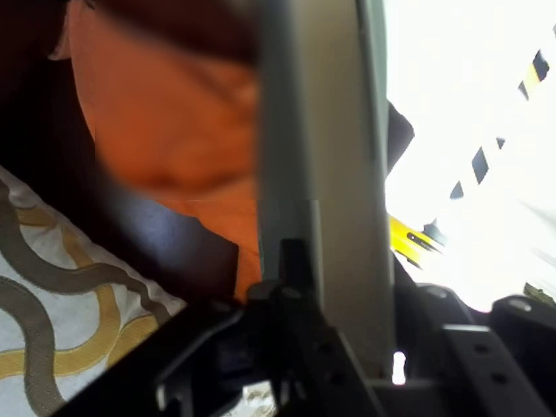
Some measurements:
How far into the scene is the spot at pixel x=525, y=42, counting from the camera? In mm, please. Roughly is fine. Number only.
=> 1211
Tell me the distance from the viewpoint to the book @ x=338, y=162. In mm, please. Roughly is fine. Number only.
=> 145
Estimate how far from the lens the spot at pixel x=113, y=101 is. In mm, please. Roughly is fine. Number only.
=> 507
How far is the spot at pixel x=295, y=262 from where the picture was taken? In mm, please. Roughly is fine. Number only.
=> 147
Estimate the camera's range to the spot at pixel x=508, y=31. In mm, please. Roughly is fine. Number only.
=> 1204
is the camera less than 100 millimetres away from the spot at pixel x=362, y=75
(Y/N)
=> N
